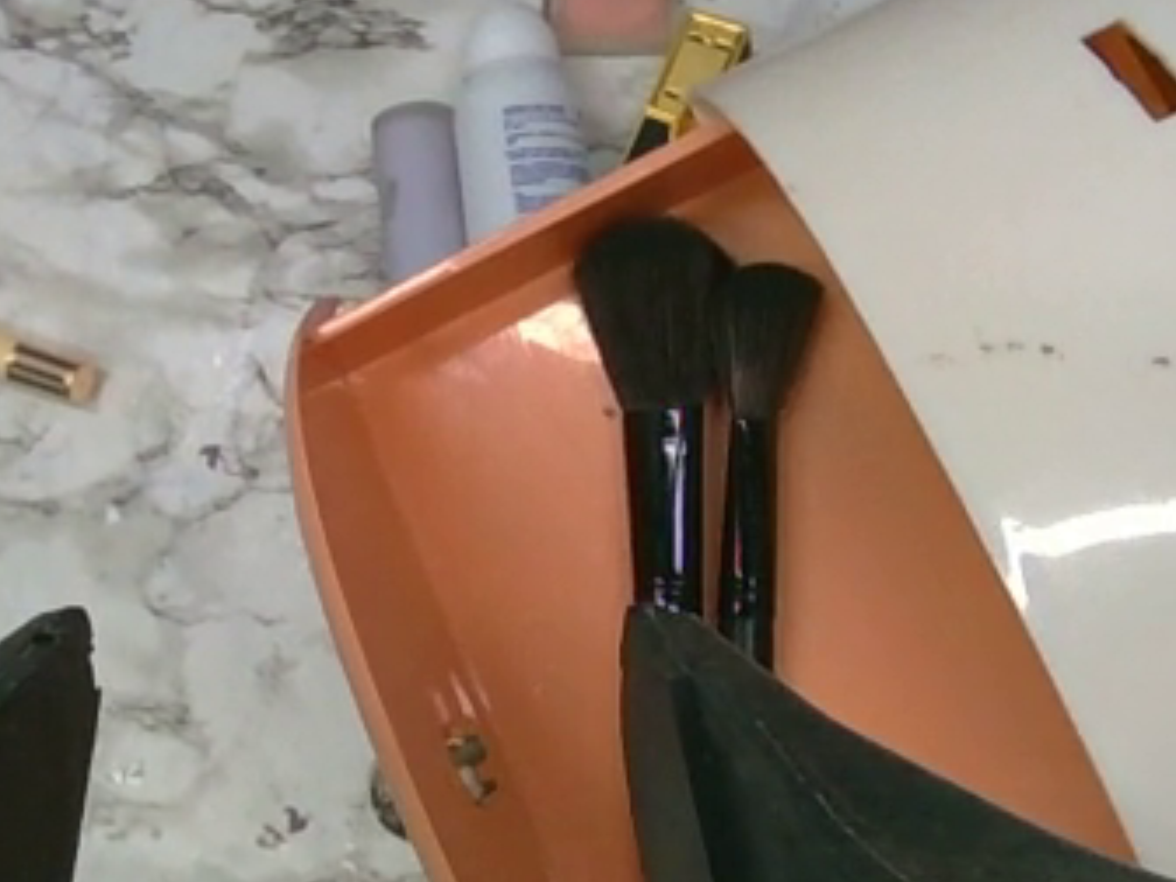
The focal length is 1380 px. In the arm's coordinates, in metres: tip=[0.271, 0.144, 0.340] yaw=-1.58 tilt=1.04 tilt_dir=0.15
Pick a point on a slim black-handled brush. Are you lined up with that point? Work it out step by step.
Slim black-handled brush: at (768, 306)
Spot straight below the gripper: (585, 658)
Gap right in the picture ≈ 0.041 m
Gap up in the picture ≈ 0.068 m
Picture right, in the arm's axes = (cos(yaw), sin(yaw)) = (cos(-1.58), sin(-1.58)) = (-0.009, -1.000)
Picture up, in the arm's axes = (-sin(yaw), cos(yaw)) = (1.000, -0.009)
Move = gap right × picture right + gap up × picture up = 0.041 × (-0.009, -1.000) + 0.068 × (1.000, -0.009) = (0.068, -0.042) m
Target = tip + move = (0.271, 0.144) + (0.068, -0.042) = (0.339, 0.102) m
Length of the move = √(0.068² + (-0.042)²) = 0.080 m
Lined up (within 0.02 m)? 0.080 ≥ 0.02, so no
